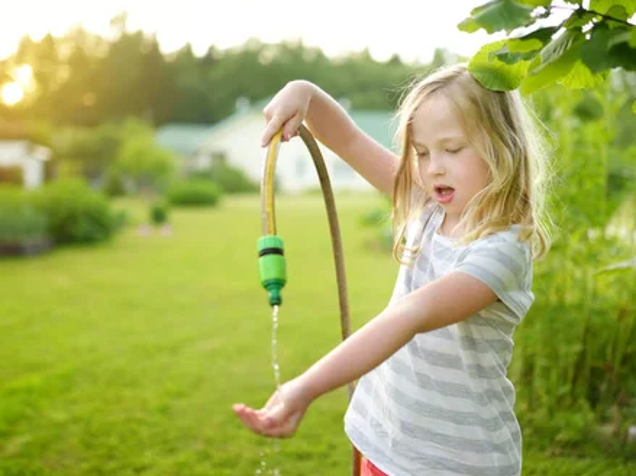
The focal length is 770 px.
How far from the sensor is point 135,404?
508 centimetres

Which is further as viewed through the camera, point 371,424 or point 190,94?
point 190,94

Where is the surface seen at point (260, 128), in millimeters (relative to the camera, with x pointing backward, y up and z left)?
(-43949, 6277, 3292)

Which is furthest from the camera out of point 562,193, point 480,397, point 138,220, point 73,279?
point 138,220

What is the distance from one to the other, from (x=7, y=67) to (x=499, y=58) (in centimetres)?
5699

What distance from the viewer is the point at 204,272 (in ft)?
34.7

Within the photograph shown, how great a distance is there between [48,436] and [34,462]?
0.38 meters

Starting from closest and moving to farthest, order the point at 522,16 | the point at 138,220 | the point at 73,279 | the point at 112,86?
the point at 522,16 → the point at 73,279 → the point at 138,220 → the point at 112,86

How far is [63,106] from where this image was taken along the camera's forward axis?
56315 millimetres

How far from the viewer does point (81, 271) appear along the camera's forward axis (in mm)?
10706

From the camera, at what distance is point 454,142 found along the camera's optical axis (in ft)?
6.51

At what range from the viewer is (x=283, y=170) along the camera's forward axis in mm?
42973

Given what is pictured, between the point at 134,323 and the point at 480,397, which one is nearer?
the point at 480,397

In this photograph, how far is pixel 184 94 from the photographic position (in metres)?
59.7

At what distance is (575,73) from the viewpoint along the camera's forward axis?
1.49 m

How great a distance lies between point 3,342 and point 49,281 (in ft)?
10.6

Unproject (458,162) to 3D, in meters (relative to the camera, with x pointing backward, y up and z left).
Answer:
(-1.99, 0.20, -0.37)

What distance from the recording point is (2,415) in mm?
4829

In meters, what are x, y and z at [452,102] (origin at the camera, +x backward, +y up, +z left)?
(-2.00, 0.36, -0.35)

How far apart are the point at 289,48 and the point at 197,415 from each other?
54.9 m

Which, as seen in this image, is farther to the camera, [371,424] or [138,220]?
[138,220]

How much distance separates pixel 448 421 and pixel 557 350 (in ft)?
7.98

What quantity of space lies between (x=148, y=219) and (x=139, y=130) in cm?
1688
